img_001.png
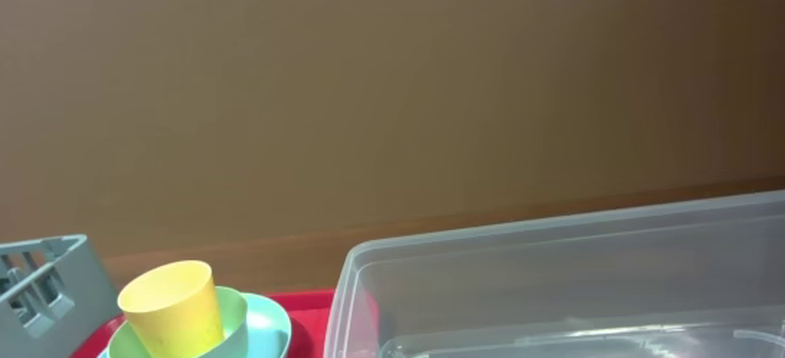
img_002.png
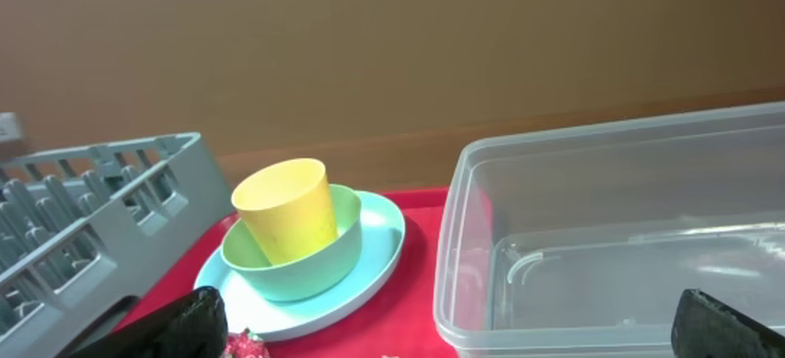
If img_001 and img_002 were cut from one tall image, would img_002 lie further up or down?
down

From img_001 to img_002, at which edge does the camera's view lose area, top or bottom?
top

